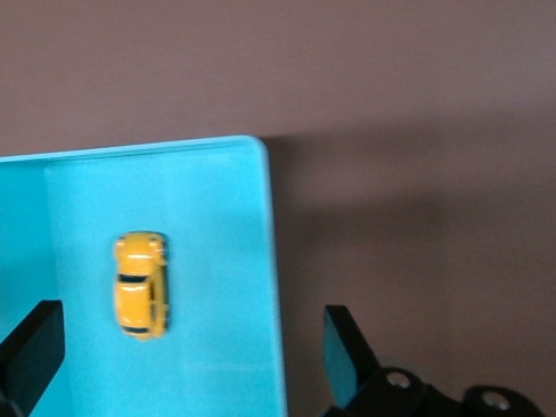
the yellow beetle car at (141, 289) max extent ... 10.4cm
